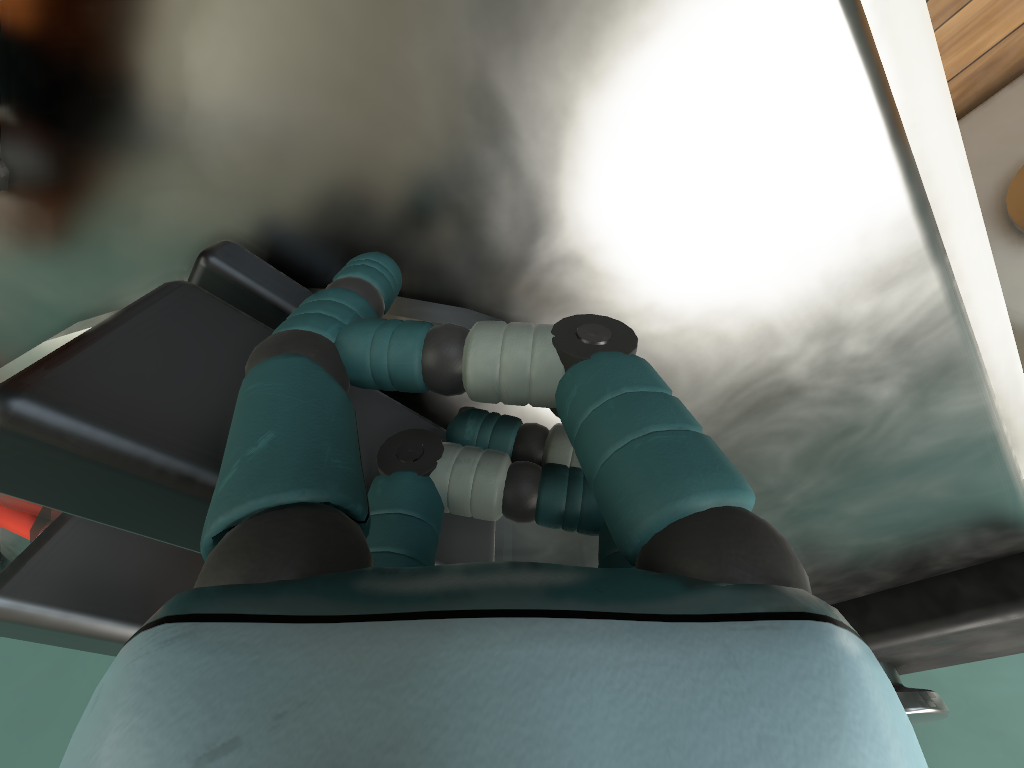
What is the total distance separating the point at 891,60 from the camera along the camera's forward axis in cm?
13.2

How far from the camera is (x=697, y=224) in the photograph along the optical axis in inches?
5.56

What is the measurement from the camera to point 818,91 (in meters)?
0.116

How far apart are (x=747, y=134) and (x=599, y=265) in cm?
6.1

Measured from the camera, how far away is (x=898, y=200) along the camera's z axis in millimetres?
136

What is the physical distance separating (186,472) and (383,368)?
0.046 m

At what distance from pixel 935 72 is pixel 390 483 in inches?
9.31

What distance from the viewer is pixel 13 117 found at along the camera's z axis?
0.392 feet

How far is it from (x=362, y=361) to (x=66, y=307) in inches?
7.18

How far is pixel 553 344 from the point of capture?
7.5cm

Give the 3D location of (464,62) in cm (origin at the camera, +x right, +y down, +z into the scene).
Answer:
(-1.4, -9.5, 11.2)

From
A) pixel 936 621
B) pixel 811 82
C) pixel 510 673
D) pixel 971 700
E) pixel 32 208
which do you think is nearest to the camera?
pixel 510 673

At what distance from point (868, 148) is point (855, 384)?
0.116m

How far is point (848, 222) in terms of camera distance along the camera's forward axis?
0.141m

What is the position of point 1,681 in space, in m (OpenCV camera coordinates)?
(-1.026, 0.598, 0.759)

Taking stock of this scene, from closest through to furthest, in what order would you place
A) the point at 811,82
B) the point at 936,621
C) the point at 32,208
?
1. the point at 811,82
2. the point at 32,208
3. the point at 936,621

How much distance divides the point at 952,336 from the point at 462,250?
0.225m

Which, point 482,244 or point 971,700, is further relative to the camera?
point 971,700

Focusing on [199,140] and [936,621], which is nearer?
[199,140]

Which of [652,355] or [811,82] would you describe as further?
[652,355]

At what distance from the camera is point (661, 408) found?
59 millimetres

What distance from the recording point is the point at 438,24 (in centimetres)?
10.6

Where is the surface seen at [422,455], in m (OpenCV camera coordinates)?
(-0.024, 0.019, 0.100)
